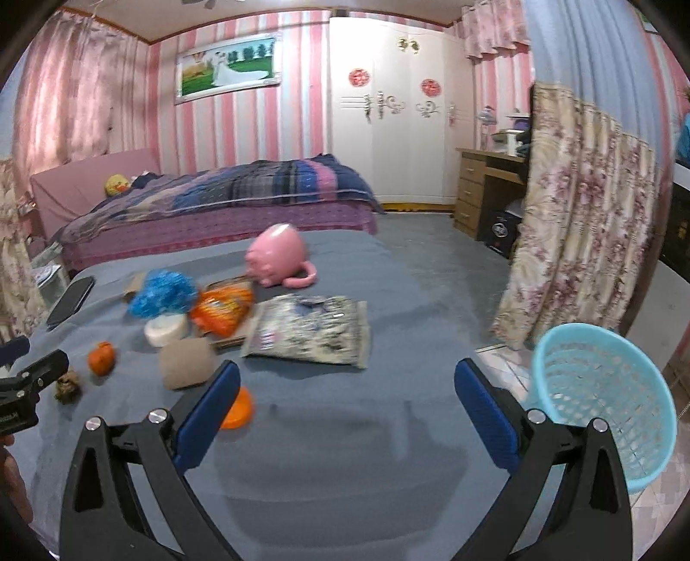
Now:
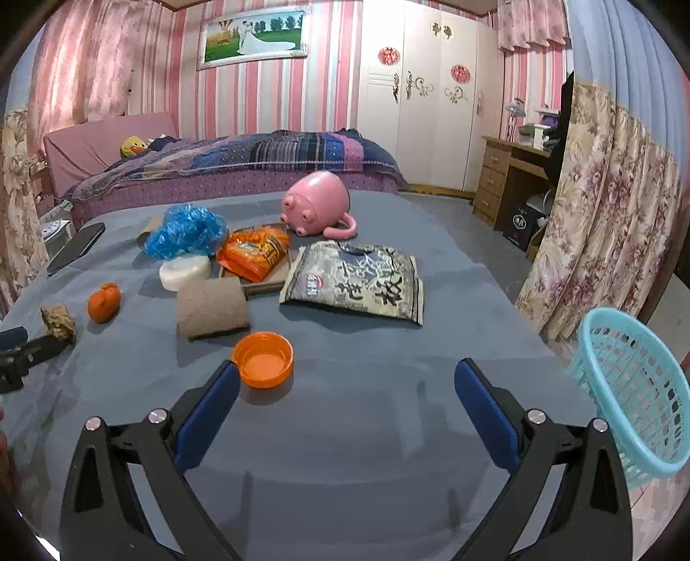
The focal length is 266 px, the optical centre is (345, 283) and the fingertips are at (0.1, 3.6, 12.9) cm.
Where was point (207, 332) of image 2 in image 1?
[186, 385]
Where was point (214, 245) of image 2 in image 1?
[189, 304]
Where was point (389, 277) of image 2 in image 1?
[334, 328]
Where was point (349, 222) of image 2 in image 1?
[308, 270]
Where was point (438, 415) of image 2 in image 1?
[379, 444]
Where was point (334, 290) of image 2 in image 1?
[285, 344]
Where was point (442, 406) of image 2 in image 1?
[383, 436]
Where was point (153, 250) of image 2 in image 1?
[138, 311]
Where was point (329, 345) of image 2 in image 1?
[283, 391]
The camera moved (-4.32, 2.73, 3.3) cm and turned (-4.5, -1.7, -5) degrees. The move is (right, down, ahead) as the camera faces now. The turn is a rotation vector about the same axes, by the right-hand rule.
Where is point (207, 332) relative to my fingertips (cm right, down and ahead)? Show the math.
In image 1: (186, 385)
Lens distortion: too large to triangulate
Depth ~ 17.0 cm
Right of the camera ~ -9.9 cm
Down from the camera ~ 3.6 cm
Offset = (right, down, depth) - fingertips = (-9.9, 3.6, 17.0) - (0.1, 3.6, 12.9) = (-10.0, 0.0, 4.1) cm
Would the fingertips close on that exact spot? no
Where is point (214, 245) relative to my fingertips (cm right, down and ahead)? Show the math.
In image 1: (189, 304)
Lens distortion: too large to triangulate
Depth ~ 25.3 cm
Right of the camera ~ -13.8 cm
Down from the camera ~ -3.9 cm
Offset = (right, down, depth) - fingertips = (-13.8, -3.9, 25.3) - (0.1, 3.6, 12.9) = (-13.9, -7.5, 12.4) cm
Would the fingertips close on that exact spot? no
